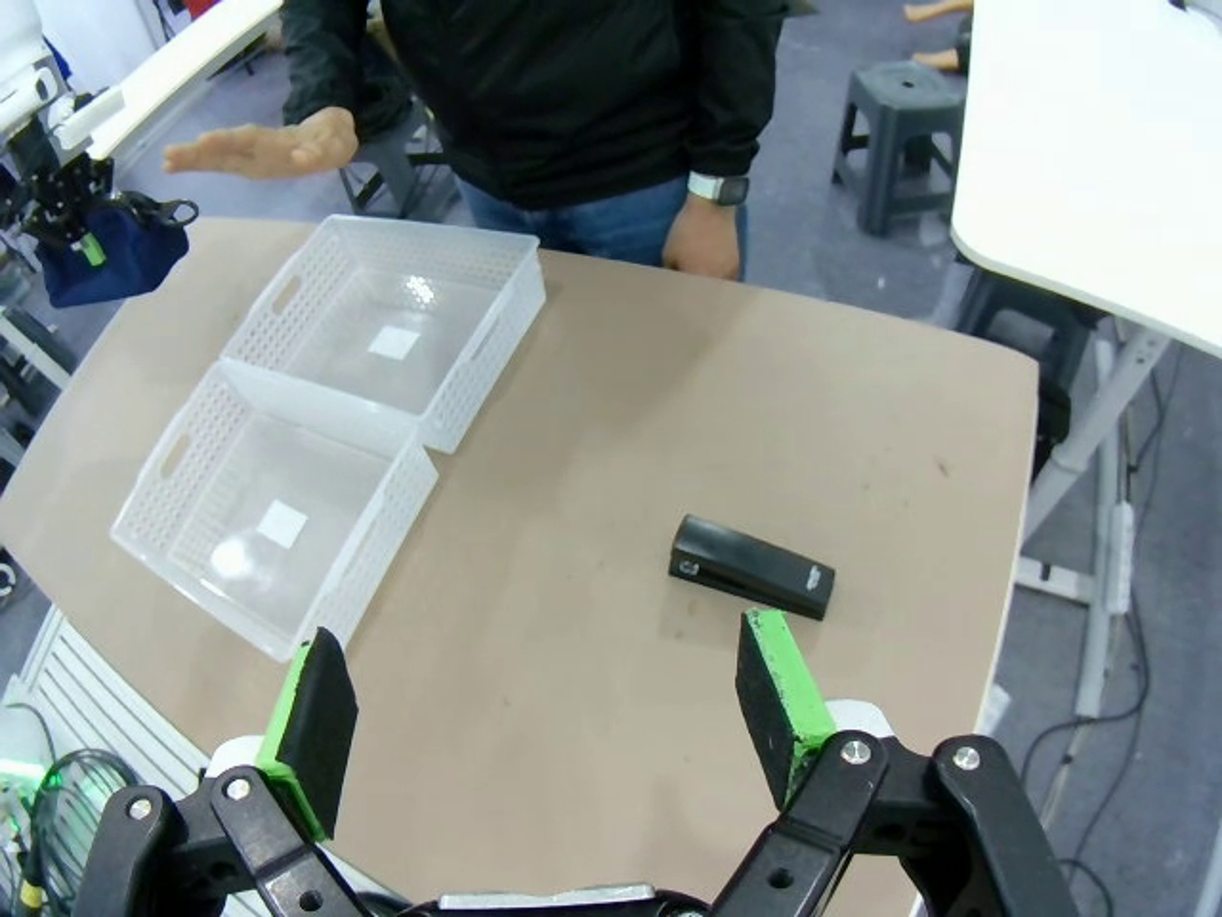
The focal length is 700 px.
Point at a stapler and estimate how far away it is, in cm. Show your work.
Location: (749, 566)
Opposite edges: (672, 542), (830, 595)
Apparent size = sqrt((830 - 672)^2 + (595 - 542)^2) = 167 px
True size: about 11.3 cm
Distance from the camera = focal length * true size / apparent size = 700 * 11.3 / 167 = 47.4 cm
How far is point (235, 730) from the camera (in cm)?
51.0
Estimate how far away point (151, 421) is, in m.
0.72
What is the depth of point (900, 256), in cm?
175.9
